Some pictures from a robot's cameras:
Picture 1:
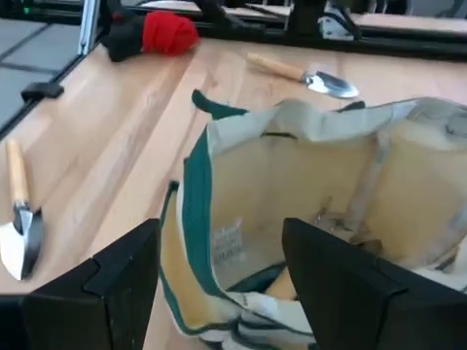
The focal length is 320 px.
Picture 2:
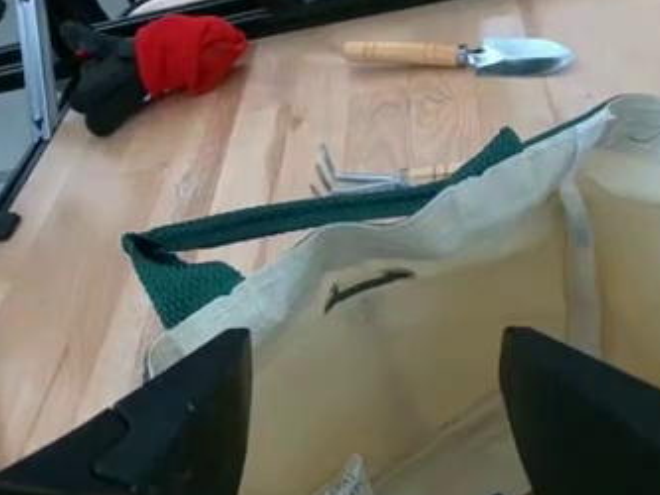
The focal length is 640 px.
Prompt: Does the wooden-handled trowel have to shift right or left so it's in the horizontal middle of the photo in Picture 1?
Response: Right.

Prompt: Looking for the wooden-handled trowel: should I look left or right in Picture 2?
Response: Right.

